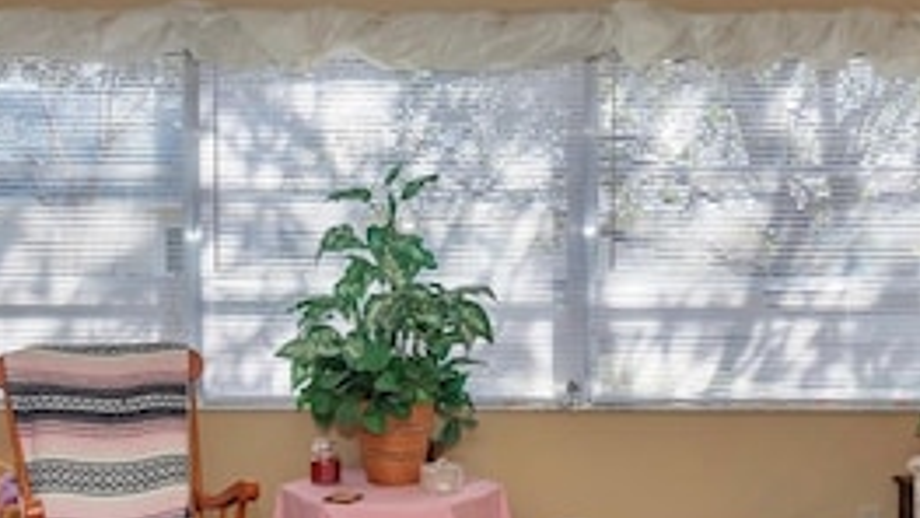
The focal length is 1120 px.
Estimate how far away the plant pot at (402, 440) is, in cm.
360.4
